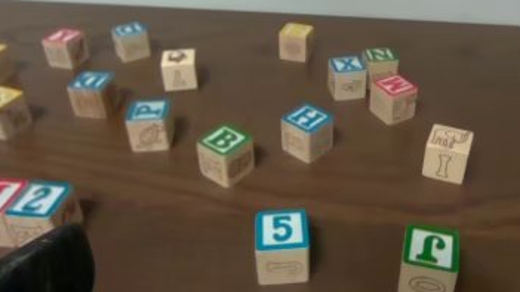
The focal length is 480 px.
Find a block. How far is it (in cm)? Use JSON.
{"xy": [280, 246], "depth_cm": 26.5}
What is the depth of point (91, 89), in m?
0.404
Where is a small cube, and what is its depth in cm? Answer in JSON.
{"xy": [307, 120], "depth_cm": 36.7}
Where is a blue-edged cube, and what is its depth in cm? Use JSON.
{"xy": [148, 123], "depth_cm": 36.7}
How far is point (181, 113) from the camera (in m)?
0.428
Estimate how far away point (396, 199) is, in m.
0.339
